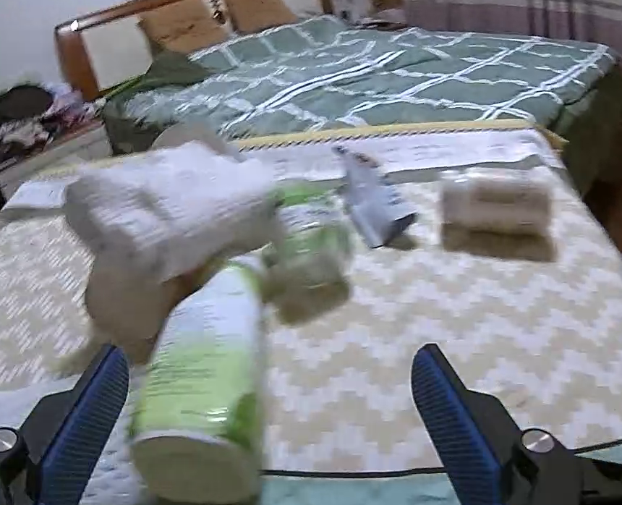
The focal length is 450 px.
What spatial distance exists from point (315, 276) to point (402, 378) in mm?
94

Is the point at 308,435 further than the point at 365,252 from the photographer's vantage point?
No

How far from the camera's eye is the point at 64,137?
1785 millimetres

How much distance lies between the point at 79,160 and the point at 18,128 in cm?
34.2

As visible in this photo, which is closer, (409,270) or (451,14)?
(409,270)

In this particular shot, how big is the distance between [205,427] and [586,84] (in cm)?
161.5

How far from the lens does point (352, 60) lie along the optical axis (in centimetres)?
169.1

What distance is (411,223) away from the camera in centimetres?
32.3

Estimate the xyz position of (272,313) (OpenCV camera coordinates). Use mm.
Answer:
(-24, 39, 279)

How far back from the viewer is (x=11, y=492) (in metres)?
0.06

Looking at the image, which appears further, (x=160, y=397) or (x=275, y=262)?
(x=275, y=262)

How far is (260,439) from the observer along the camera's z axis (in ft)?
0.59

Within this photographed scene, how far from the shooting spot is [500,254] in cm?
29.7

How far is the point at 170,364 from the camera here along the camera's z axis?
0.18 metres

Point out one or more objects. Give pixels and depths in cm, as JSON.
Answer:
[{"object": "green-and-white bottle", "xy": [202, 379], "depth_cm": 16.9}]

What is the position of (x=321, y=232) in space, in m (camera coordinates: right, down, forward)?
(0.006, -0.012, 0.274)

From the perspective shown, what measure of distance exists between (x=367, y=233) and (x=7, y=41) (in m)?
2.36

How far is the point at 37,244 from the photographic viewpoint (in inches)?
15.80
